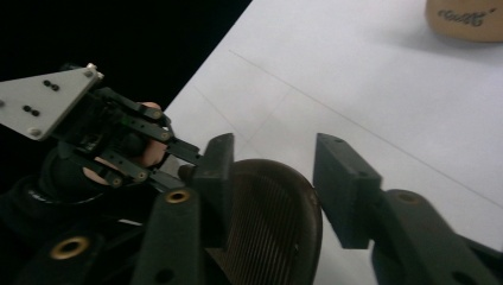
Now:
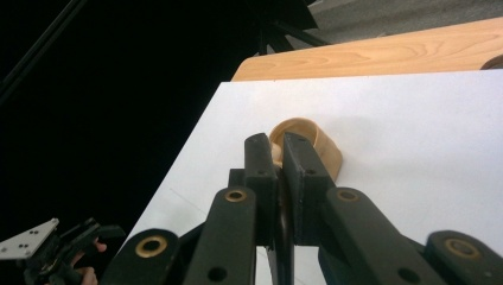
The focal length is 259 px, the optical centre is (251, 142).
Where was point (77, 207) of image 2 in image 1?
[122, 75]
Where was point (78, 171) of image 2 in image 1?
[124, 36]
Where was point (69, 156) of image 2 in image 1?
[115, 15]
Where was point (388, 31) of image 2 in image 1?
out of view
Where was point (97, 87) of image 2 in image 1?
out of view
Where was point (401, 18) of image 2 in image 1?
out of view
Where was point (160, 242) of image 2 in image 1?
on the gripper
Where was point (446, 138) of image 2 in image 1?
out of view
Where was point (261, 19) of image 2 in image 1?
out of view
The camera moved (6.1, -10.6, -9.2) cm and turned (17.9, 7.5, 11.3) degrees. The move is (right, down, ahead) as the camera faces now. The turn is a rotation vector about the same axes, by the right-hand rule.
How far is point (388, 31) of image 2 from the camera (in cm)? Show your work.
In image 1: out of view, so can't triangulate
Depth ≈ 132.5 cm
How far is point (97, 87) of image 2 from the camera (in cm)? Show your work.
In image 1: out of view, so can't triangulate
Depth ≈ 105.1 cm
